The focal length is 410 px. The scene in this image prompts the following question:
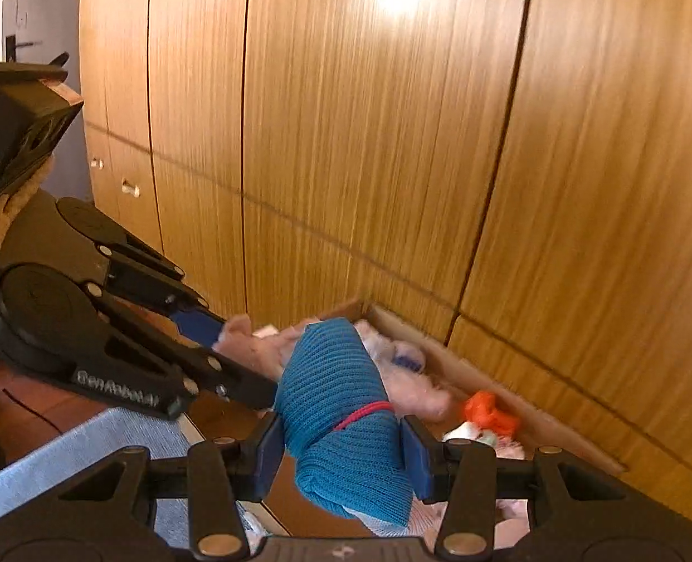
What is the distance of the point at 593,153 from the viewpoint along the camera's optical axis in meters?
0.23

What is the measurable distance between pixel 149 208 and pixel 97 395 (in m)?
0.82

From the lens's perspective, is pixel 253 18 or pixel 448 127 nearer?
pixel 448 127

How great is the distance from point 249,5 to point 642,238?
1.519ft

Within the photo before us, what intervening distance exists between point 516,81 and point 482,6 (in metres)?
0.06

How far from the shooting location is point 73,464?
26.4cm

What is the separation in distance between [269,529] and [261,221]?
0.39m

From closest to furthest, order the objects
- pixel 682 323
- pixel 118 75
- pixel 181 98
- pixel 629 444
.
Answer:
pixel 682 323 < pixel 629 444 < pixel 181 98 < pixel 118 75

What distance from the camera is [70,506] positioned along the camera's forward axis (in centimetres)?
5.6

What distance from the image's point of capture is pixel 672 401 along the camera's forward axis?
0.723 feet

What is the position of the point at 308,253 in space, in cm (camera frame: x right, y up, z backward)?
(-4.3, 3.2, -47.5)

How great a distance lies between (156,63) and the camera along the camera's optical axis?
0.61 metres

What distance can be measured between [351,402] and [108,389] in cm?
8.0

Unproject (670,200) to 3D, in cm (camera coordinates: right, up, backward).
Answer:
(20.2, 5.7, -19.7)

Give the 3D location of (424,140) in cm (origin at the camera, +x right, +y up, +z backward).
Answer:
(6.3, 11.4, -31.9)

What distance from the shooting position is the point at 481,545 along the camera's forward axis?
0.181 ft

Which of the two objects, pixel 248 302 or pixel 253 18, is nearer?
pixel 253 18

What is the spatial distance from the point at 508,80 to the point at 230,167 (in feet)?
1.29

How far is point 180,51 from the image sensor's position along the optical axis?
54.5cm

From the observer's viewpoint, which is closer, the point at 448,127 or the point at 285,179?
the point at 448,127

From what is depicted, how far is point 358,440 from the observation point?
12.0cm

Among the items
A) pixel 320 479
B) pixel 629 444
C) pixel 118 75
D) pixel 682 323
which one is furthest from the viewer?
pixel 118 75

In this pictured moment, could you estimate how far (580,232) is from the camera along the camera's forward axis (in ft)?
0.82
